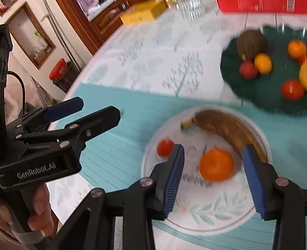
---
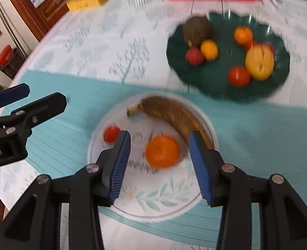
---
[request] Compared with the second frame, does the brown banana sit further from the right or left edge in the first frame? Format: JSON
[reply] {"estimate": "left"}
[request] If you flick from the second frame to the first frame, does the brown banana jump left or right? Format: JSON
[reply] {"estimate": "right"}
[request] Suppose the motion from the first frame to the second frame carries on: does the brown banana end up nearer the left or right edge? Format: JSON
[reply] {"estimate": "left"}
